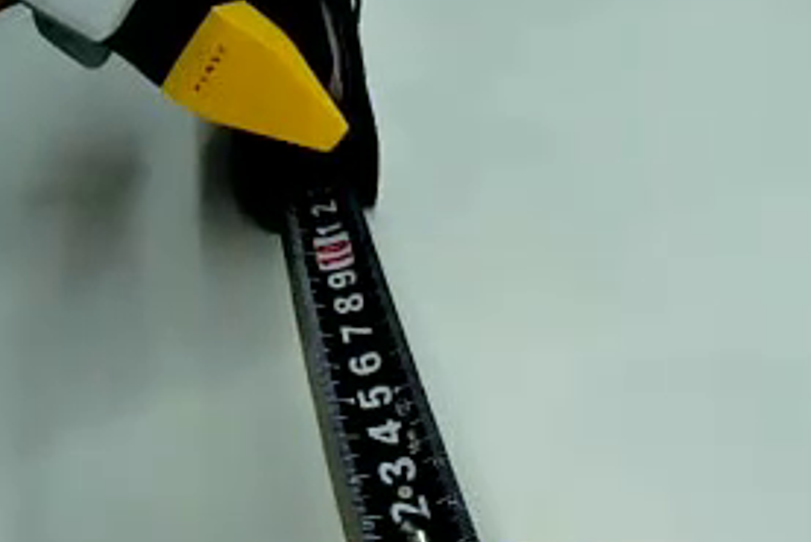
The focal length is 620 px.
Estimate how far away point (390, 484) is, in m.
0.12
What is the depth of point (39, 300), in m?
0.19
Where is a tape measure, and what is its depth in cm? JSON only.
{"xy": [405, 511], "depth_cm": 11.7}
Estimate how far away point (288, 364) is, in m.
0.17
